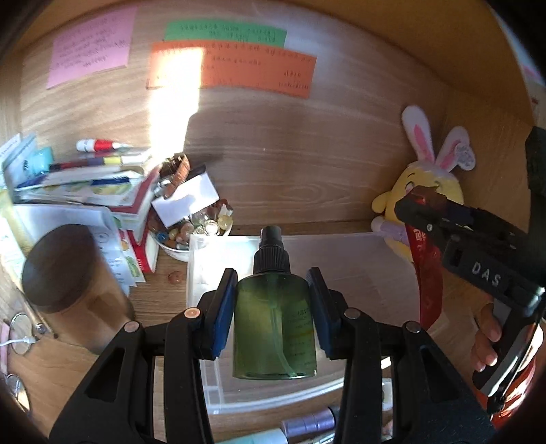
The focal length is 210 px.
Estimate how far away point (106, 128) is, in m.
0.192
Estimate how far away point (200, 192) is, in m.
0.216
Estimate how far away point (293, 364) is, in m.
0.070
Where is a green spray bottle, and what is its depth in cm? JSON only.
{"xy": [275, 324], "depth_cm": 8.1}
